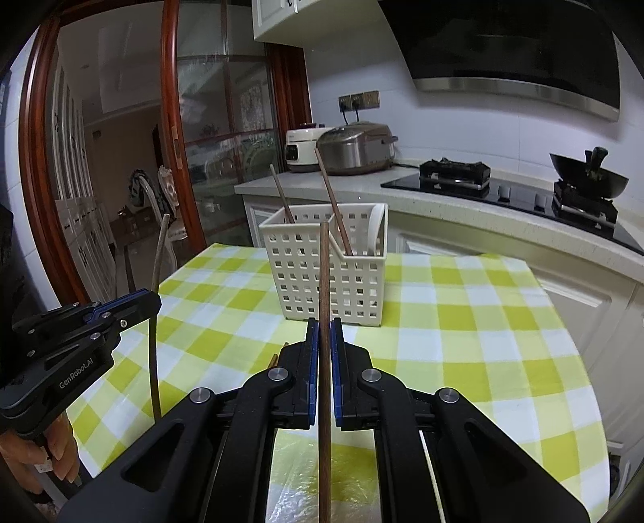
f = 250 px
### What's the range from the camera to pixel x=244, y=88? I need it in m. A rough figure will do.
roughly 1.12 m

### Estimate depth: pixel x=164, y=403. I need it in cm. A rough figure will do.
roughly 23 cm

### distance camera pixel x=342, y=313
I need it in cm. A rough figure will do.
roughly 33 cm

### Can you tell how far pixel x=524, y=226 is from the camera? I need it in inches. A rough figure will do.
roughly 15 in

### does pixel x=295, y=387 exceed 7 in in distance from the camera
nope

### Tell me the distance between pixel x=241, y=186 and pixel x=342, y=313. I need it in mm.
roughly 981 mm

